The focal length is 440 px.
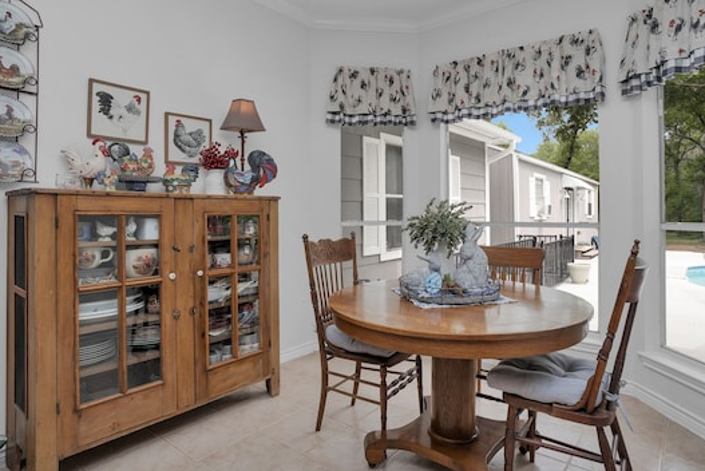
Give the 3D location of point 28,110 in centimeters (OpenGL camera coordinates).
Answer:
(-161, 63, -229)

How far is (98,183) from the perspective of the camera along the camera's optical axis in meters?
2.50

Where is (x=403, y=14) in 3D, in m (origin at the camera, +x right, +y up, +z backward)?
(0.44, 1.89, -3.70)

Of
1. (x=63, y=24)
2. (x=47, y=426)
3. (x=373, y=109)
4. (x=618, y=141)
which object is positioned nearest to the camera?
(x=47, y=426)

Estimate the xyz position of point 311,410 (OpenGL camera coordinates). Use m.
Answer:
(-0.25, -1.06, -2.77)

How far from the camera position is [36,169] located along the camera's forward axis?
2.33m

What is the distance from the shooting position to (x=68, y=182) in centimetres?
235

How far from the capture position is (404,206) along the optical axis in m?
4.00

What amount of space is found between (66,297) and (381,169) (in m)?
2.76

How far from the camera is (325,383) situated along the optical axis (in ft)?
8.18

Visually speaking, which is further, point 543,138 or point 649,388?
point 543,138

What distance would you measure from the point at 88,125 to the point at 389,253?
101 inches

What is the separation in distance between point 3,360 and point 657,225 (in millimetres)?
3721

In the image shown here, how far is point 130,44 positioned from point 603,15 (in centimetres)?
309

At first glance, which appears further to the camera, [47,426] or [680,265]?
[680,265]

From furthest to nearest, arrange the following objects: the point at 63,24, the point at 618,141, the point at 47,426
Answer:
the point at 618,141 → the point at 63,24 → the point at 47,426

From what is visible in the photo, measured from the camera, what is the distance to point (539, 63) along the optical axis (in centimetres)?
316

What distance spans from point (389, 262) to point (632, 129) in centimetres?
225

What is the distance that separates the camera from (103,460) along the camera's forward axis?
2279mm

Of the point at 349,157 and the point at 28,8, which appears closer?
the point at 28,8

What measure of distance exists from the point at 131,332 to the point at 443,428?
63.4 inches

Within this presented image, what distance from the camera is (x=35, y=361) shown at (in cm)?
199

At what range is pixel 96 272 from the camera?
221 centimetres
